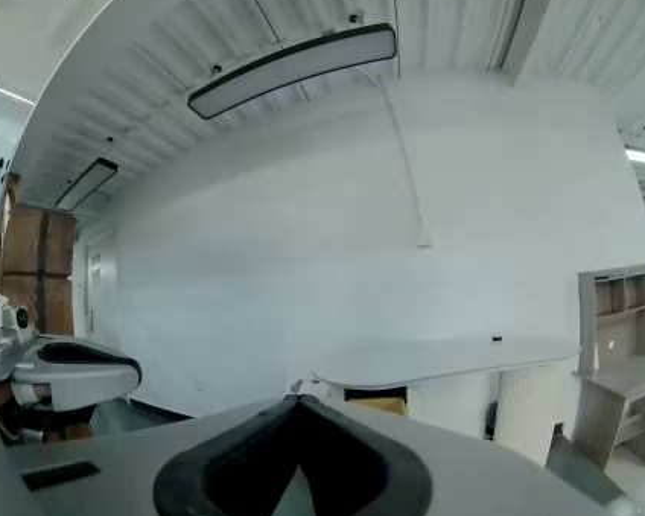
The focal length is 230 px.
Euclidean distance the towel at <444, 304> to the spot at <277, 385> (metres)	Can't see any towel.
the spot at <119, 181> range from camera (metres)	2.12
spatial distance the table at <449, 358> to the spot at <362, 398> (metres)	0.40
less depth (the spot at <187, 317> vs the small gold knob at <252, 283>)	Not found.
